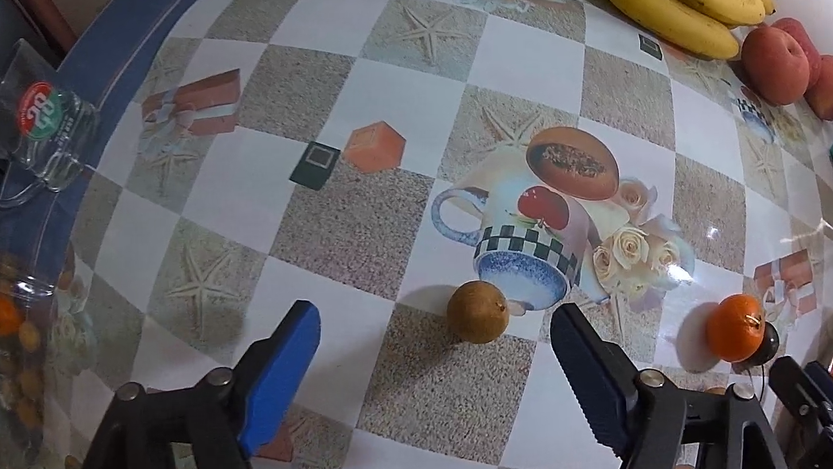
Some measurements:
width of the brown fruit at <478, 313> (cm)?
2.4 centimetres
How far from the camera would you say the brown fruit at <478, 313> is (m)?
0.127 metres
